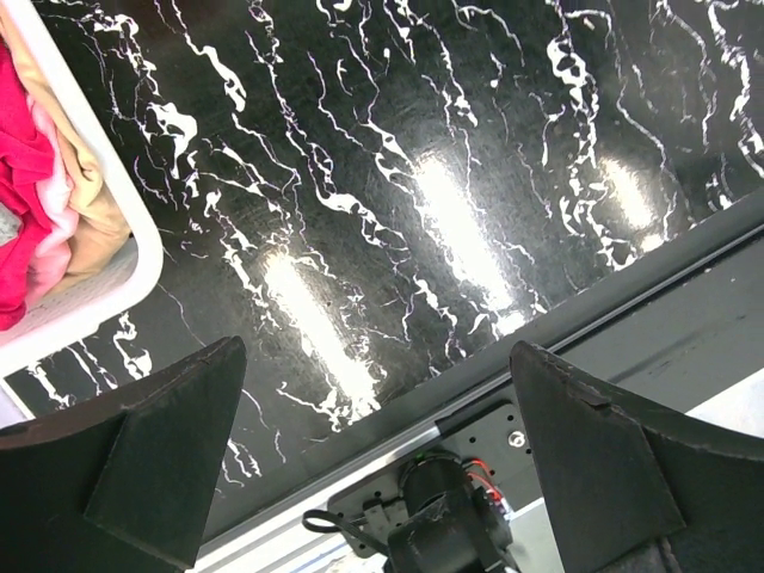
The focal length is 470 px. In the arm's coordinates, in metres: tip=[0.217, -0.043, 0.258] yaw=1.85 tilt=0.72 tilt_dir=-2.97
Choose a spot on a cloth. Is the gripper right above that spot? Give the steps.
Cloth: at (102, 232)
Where the gripper would land: (351, 267)
Offset right in the picture ≈ -0.170 m
Offset up in the picture ≈ 0.030 m
Picture right, in the arm's axes = (cos(yaw), sin(yaw)) = (cos(1.85), sin(1.85)) = (-0.276, 0.961)
Picture up, in the arm's axes = (-sin(yaw), cos(yaw)) = (-0.961, -0.276)
Move = offset right * picture right + offset up * picture up = -0.170 * (-0.276, 0.961) + 0.030 * (-0.961, -0.276) = (0.018, -0.172) m
New position = tip + move = (0.217, -0.043) + (0.018, -0.172) = (0.235, -0.215) m
Distance to move = sqrt(0.018^2 + (-0.172)^2) = 0.173 m
Lined up (within 0.02 m)? 0.173 >= 0.02, so no
